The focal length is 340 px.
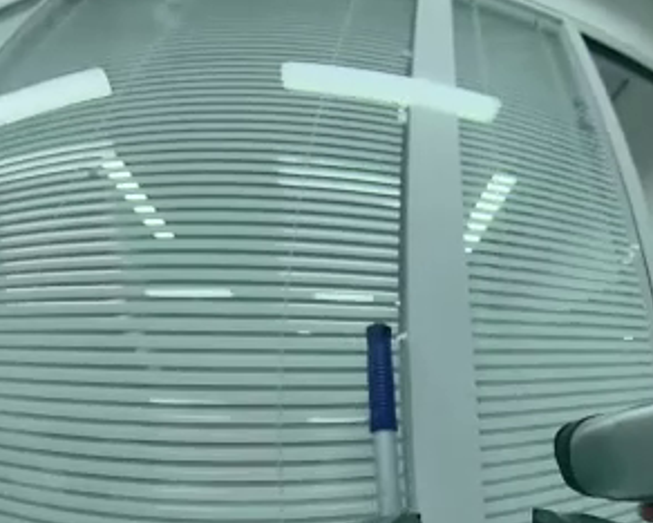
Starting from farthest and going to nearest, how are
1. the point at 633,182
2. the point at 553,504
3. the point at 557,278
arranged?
the point at 633,182 → the point at 557,278 → the point at 553,504

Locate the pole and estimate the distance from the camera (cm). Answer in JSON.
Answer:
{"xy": [385, 423], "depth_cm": 33.2}

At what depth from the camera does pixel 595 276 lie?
0.461 meters

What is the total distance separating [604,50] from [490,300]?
1158mm

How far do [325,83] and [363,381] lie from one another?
54.3cm

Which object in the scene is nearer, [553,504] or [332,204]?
[553,504]

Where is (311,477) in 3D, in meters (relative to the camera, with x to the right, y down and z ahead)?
(-0.033, 0.240, 0.351)

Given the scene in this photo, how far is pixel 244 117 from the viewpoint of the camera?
61.5 centimetres

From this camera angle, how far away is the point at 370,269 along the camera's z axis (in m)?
0.469

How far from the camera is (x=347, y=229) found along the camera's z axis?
0.500 meters

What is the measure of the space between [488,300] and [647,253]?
1.315 feet

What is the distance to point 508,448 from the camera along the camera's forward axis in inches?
13.51

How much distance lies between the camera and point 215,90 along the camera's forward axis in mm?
656

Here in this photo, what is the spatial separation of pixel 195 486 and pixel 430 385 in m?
0.307

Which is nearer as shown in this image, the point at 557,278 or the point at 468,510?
the point at 468,510

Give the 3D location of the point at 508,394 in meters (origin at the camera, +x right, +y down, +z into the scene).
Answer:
(0.233, 0.174, 0.377)

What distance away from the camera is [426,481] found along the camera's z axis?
332mm

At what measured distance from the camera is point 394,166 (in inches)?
21.76
